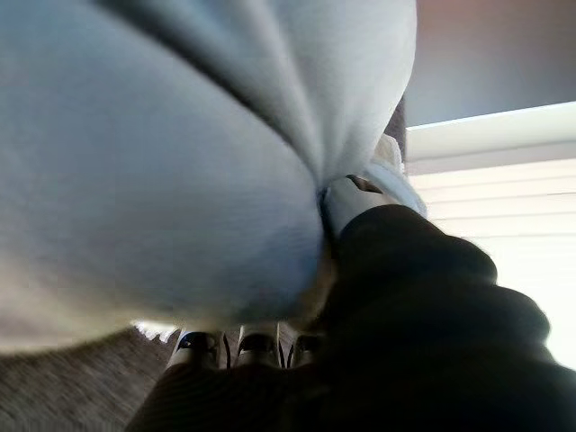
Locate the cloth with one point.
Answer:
(153,154)

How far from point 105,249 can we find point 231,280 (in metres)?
0.03

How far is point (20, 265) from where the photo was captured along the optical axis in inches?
2.42

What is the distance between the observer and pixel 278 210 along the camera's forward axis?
0.08 metres

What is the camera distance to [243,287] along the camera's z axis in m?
0.08

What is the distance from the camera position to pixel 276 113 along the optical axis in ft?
0.25

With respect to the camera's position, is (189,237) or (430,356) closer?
(430,356)

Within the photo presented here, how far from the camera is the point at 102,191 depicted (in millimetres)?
59

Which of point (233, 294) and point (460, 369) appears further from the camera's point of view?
point (233, 294)

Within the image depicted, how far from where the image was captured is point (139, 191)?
0.06m

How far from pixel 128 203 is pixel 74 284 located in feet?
0.08

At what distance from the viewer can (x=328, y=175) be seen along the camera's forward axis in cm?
9.3

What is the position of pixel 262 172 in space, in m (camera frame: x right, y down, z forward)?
(-0.005, -0.012, 0.073)

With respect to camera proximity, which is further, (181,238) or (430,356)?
(181,238)

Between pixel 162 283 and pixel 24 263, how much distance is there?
0.094ft

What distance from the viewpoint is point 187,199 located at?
65 mm

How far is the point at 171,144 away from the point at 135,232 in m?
0.02

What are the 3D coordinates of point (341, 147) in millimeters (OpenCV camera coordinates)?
(21, -24, 93)
